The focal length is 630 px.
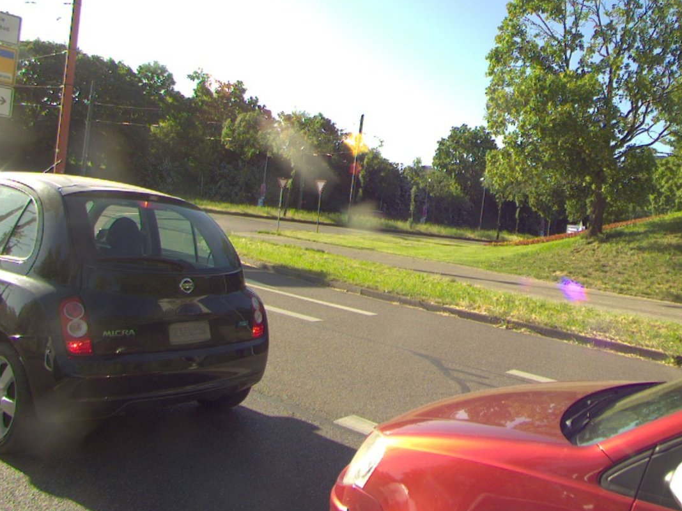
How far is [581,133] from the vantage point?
18.4 metres

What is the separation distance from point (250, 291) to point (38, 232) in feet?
4.42

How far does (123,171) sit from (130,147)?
502 centimetres

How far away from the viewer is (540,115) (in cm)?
2066

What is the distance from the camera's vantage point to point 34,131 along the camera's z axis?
222ft

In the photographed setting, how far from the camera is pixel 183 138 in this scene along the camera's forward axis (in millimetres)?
74769

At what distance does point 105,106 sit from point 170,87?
37.7ft

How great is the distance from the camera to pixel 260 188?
256 ft

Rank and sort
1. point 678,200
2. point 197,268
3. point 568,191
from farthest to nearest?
point 678,200 > point 568,191 > point 197,268

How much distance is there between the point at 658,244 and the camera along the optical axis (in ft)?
66.4

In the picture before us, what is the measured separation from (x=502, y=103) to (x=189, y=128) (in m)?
59.7

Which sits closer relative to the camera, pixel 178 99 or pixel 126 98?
pixel 126 98

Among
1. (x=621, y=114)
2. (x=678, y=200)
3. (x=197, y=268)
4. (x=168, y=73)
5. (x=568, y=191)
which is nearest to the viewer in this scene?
(x=197, y=268)

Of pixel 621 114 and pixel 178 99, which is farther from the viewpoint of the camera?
pixel 178 99

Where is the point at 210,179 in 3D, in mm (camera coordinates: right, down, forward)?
(-14850, -8632, 76309)

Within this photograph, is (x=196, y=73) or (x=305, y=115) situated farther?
(x=196, y=73)

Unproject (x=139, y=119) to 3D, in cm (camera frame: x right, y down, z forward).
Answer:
(-2065, -1372, 6911)

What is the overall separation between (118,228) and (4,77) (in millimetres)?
20577

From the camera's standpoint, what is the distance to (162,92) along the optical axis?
7588 cm

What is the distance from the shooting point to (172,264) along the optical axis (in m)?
3.91

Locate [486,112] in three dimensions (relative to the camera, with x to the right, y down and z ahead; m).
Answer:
(5.35, -5.09, 22.52)

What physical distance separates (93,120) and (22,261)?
67.0 meters

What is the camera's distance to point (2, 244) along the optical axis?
451 centimetres
